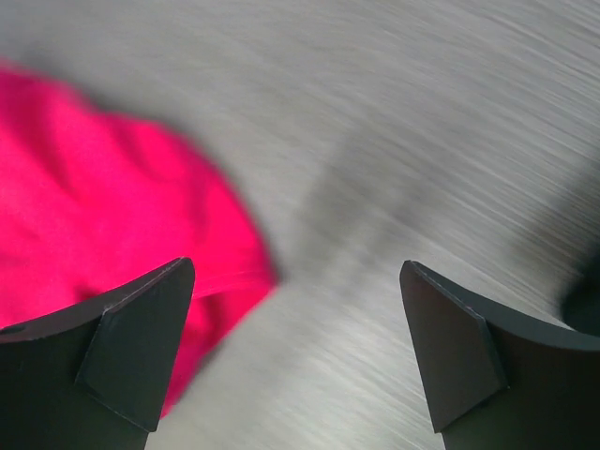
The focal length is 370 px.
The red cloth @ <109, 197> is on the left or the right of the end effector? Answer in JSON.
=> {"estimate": "left"}
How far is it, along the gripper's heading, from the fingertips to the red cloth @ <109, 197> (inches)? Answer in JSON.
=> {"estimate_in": 3.6}
